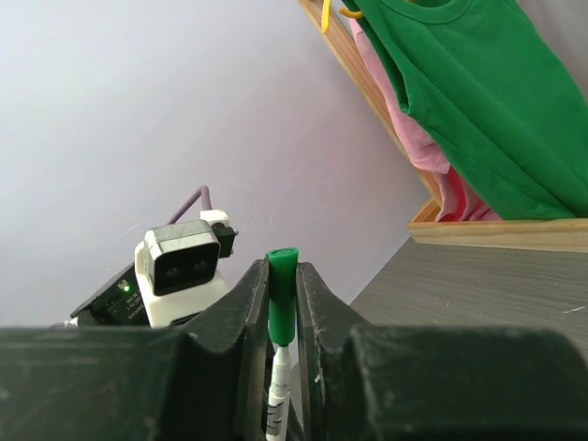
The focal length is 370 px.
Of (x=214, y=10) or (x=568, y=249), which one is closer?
(x=568, y=249)

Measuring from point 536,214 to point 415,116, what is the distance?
9.98 inches

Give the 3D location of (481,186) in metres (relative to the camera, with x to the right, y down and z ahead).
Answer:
(0.277, -0.050, 0.545)

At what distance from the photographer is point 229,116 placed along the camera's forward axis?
0.80 meters

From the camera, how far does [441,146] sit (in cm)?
51.5

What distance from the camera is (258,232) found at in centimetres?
81.8

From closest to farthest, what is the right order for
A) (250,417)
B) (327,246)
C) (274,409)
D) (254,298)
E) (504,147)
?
(250,417) < (254,298) < (274,409) < (504,147) < (327,246)

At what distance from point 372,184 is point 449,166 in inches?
13.85

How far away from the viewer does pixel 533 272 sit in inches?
21.88

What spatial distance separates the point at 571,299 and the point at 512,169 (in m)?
0.19

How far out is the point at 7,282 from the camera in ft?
2.15

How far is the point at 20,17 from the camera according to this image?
0.66 metres

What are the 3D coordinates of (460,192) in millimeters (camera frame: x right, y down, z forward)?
(303, -51, 674)

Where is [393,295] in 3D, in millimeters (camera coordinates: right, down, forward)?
(202, 152, 748)

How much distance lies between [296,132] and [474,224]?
0.42m

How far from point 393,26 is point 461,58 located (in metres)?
0.10

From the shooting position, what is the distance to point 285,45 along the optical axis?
0.84 metres

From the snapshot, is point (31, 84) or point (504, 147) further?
point (31, 84)

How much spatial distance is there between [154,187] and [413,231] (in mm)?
564

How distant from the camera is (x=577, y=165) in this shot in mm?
515

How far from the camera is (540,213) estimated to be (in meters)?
0.54

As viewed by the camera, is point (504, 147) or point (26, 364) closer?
point (26, 364)

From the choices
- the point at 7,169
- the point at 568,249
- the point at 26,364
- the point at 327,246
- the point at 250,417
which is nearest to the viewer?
the point at 26,364
